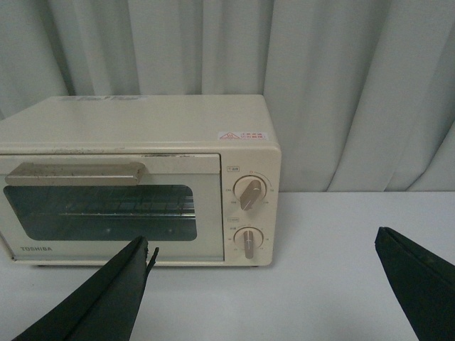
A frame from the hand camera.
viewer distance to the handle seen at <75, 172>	28.3 centimetres.
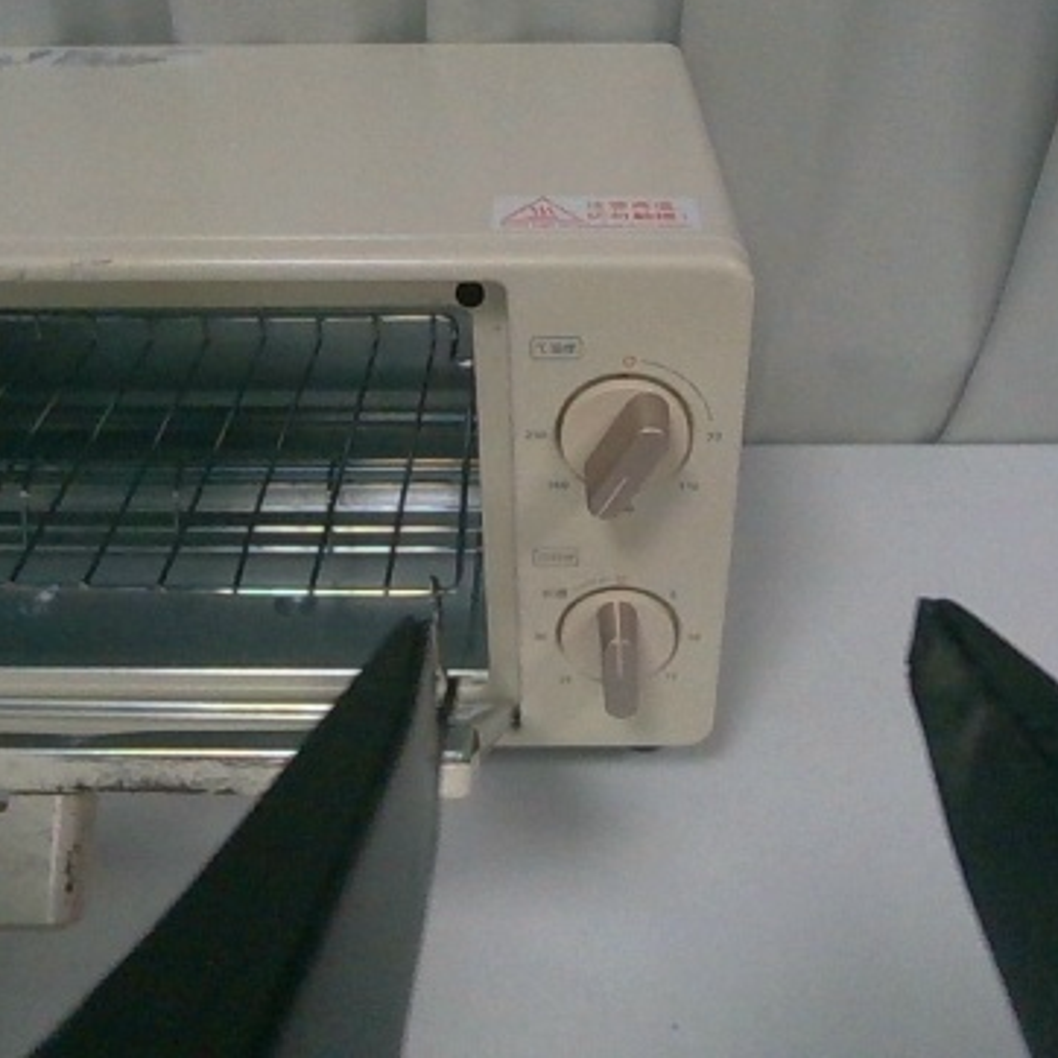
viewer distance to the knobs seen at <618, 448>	30.8 centimetres.
